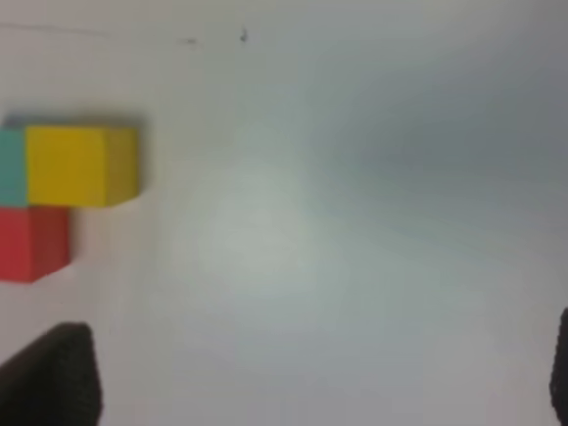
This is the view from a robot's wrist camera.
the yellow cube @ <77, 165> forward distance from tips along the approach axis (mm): 173
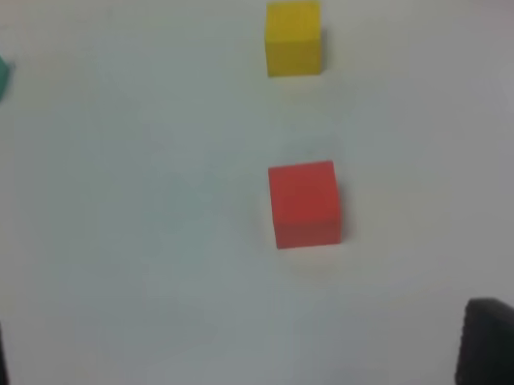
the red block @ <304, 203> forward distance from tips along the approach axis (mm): 220
